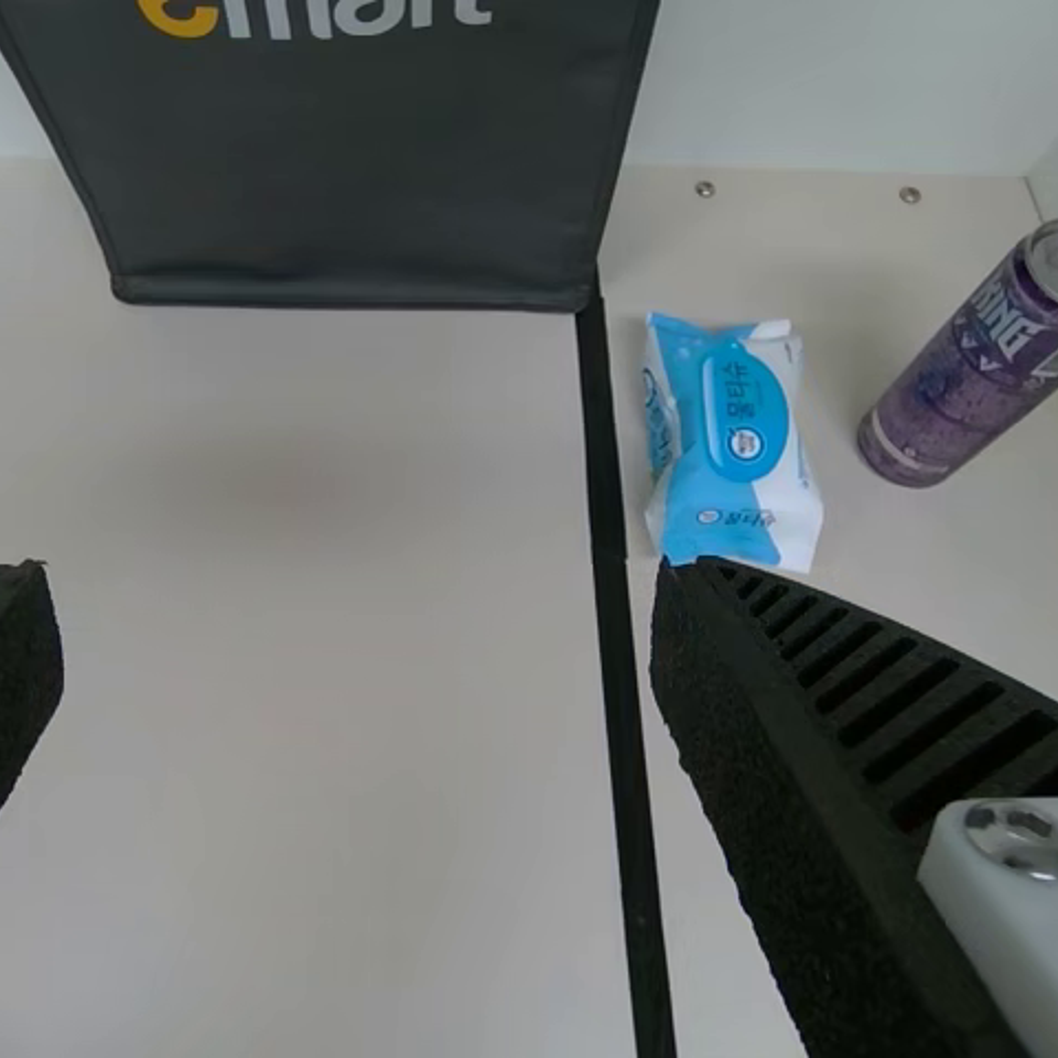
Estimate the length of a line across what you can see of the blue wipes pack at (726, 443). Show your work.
True size ≈ 7.9 cm
Endpoints: (650, 445), (802, 442)
Size in the image = √((802 − 650)² + (445 − 442)²) = 152 px
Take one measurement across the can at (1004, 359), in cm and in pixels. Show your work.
True size ≈ 5.8 cm
Endpoints: (959, 308), (1042, 402)
Size in the image = √((1042 − 959)² + (402 − 308)²) = 125 px
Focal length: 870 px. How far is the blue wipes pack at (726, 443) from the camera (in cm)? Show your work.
Distance from the camera = focal length × true size ÷ size in the image = 870 × 7.9 ÷ 152 = 45.2 cm
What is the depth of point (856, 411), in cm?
51.8
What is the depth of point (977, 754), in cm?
7.3
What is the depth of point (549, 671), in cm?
44.6
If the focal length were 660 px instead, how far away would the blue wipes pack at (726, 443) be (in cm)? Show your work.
Distance from the camera = focal length × true size ÷ size in the image = 660 × 7.9 ÷ 152 = 34.3 cm
